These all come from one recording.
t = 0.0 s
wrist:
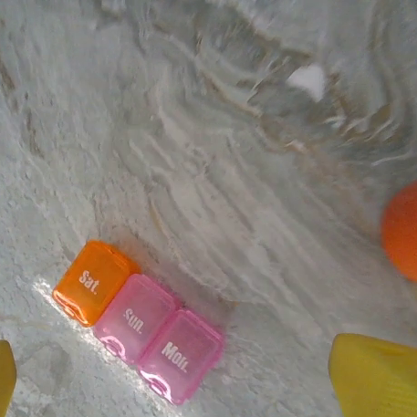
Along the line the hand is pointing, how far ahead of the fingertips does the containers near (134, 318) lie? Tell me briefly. About 6.8 cm along the axis.
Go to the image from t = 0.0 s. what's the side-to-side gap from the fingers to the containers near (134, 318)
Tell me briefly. Should be 1.7 cm left.
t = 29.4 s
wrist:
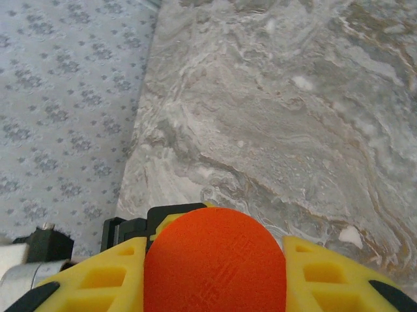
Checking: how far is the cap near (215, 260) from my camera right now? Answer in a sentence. The cap near (215, 260) sits about 8.1 cm away.
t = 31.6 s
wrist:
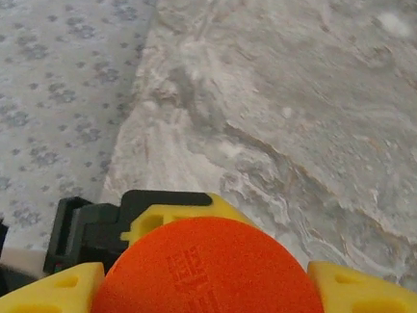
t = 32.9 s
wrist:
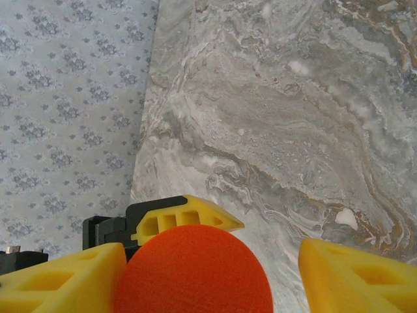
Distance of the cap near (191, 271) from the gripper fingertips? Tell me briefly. 1.5 cm, roughly.
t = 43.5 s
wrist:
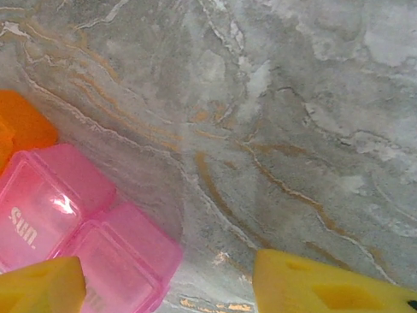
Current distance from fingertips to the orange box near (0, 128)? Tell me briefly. roughly 6.1 cm
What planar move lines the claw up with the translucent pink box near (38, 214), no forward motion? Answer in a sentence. You'd go 3.6 cm left and 1.3 cm up.
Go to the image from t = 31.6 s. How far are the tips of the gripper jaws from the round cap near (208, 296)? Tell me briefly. About 1.8 cm.
